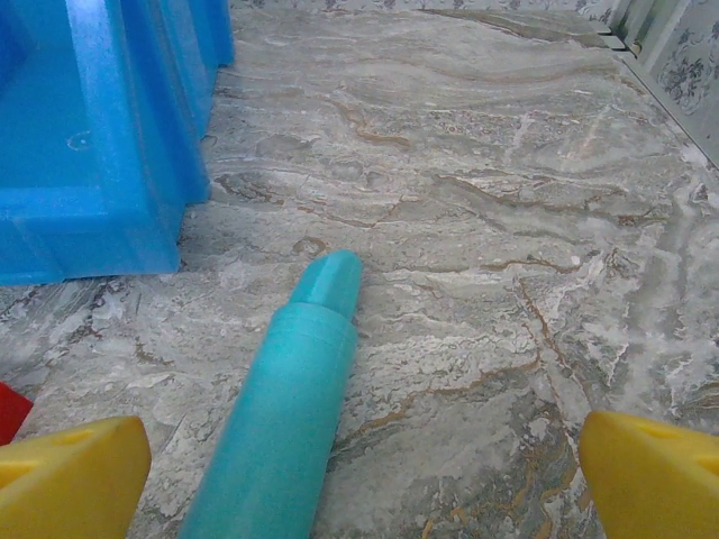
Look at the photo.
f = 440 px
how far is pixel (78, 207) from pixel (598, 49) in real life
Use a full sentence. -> The actual distance between pixel (598, 49) and pixel (78, 207) is close to 36.7 cm.
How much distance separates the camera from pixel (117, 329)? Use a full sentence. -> From the viewpoint of this photo, pixel (117, 329) is 17.4 cm away.
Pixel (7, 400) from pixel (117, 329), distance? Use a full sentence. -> The estimated distance from pixel (117, 329) to pixel (7, 400) is 4.1 cm.
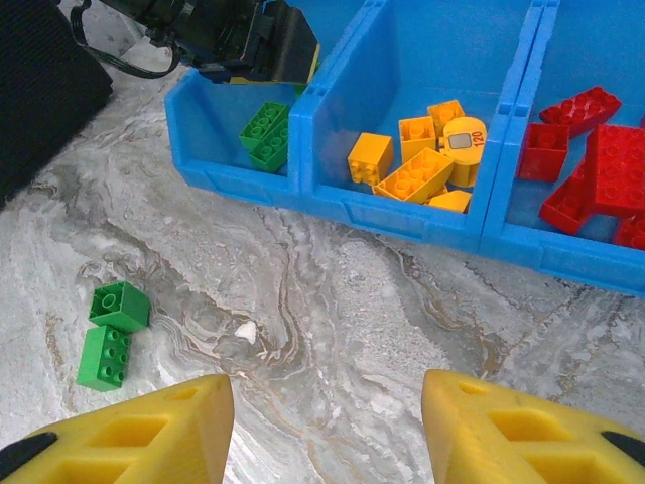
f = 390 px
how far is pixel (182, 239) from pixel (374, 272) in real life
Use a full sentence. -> The actual distance between pixel (374, 272) and pixel (182, 239) is close to 21.1 cm.
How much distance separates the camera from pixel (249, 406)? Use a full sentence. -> From the viewpoint of this photo, pixel (249, 406) is 30.8 cm away.
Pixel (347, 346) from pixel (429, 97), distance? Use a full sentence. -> The estimated distance from pixel (429, 97) to pixel (347, 346) is 29.9 cm.
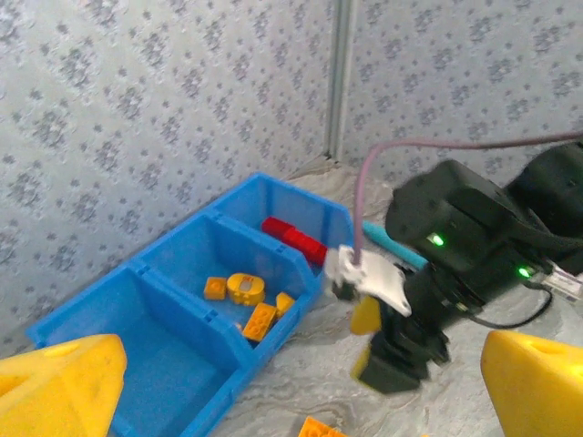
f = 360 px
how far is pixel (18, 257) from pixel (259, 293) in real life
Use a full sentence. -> The actual distance between pixel (259, 293) and pixel (18, 257) is close to 34.9 cm.
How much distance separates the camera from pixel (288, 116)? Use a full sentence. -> From the viewpoint of this photo, pixel (288, 116) is 84.9 cm away.
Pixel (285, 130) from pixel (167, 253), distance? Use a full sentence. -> The estimated distance from pixel (167, 253) to pixel (285, 130) is 43.6 cm.
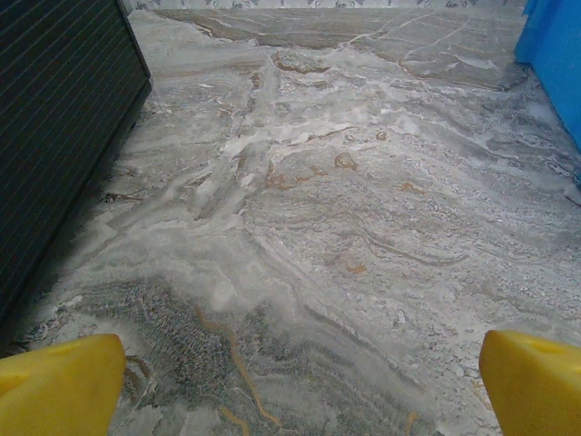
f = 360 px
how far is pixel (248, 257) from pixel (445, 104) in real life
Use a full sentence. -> The actual distance between pixel (445, 104) and pixel (248, 257) is close to 17.9 cm.
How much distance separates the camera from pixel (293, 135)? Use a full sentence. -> From the viewpoint of this photo, pixel (293, 135) is 23.9 cm away.
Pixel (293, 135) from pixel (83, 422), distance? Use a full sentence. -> The estimated distance from pixel (83, 422) to pixel (293, 135) is 19.5 cm.
